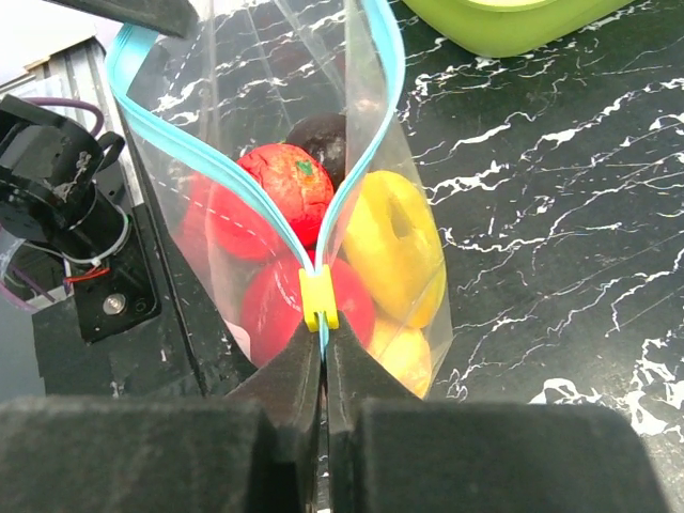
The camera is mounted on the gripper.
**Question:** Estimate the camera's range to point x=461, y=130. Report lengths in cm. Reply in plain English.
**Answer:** The camera is separated from point x=461, y=130 by 44.4 centimeters.

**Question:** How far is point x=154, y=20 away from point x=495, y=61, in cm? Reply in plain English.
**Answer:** Point x=495, y=61 lies at a distance from point x=154, y=20 of about 40.2 centimeters.

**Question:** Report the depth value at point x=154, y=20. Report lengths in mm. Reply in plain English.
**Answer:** Point x=154, y=20 appears at a camera distance of 172 millimeters.

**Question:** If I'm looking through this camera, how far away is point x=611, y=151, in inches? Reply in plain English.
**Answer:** Point x=611, y=151 appears at a camera distance of 16.2 inches.

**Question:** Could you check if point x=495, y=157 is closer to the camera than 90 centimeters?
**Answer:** yes

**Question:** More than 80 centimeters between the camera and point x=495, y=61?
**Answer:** no

